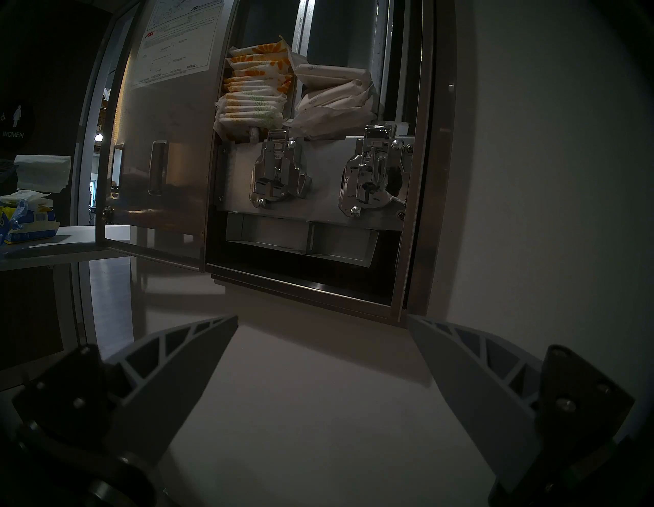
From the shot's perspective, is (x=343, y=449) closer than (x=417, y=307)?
No

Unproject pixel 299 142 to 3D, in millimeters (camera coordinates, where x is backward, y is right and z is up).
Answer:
(-298, -29, 134)

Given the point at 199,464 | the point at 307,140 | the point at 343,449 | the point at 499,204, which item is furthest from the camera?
the point at 199,464

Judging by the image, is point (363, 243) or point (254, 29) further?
point (254, 29)

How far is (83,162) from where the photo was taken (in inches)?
50.96

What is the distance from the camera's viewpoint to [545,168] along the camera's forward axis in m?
0.230

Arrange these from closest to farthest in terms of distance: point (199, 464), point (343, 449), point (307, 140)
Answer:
1. point (307, 140)
2. point (343, 449)
3. point (199, 464)

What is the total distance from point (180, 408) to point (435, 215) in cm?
28.5

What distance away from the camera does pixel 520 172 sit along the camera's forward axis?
0.242 metres

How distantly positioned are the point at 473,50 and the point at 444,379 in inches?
14.00

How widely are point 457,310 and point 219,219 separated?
0.340 meters

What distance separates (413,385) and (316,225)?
241mm

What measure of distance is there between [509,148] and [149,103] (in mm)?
558

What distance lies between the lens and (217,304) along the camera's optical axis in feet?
1.402

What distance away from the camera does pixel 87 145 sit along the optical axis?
1.293 metres

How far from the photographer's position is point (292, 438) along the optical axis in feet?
1.275

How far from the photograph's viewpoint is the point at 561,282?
23.3cm

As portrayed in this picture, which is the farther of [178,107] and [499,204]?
[178,107]

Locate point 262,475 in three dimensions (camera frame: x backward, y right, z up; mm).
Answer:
(-428, -120, -448)

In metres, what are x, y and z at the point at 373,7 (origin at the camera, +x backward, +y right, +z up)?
(-0.260, 0.065, 0.310)

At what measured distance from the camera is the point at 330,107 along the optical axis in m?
0.273

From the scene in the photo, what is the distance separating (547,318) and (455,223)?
0.502ft

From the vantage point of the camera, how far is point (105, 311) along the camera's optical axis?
180.1cm
